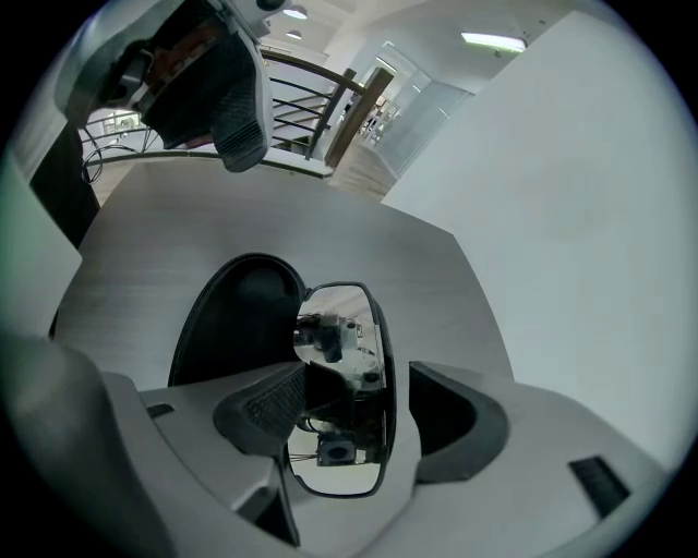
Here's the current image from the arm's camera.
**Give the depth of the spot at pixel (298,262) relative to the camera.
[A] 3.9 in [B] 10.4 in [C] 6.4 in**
C

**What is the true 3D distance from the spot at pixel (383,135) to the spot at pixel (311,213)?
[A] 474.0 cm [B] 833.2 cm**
A

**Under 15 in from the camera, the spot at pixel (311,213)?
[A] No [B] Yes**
B

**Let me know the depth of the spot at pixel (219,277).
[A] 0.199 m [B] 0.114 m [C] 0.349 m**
B

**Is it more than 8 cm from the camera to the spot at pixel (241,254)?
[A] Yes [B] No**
A

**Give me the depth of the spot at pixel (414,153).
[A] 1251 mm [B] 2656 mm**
B

